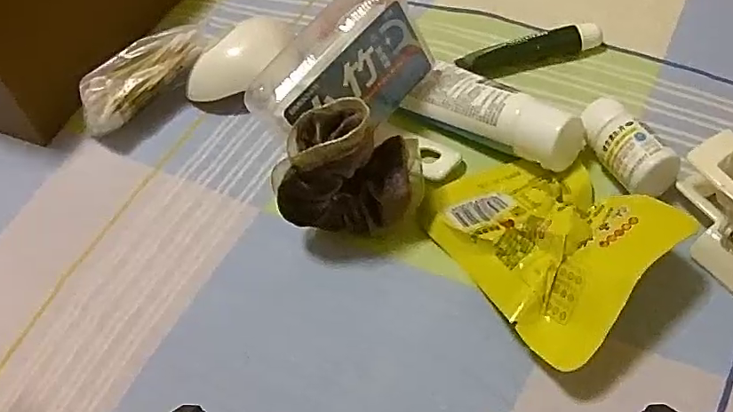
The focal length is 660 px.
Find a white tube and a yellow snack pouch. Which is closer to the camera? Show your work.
White tube: pixel (529, 127), depth ≈ 29.3 cm
Yellow snack pouch: pixel (559, 259), depth ≈ 25.5 cm
Comparison: 25.5 < 29.3
Closer to the camera: yellow snack pouch
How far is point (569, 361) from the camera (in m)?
0.23
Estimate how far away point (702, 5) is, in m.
0.37
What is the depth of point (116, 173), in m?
0.35
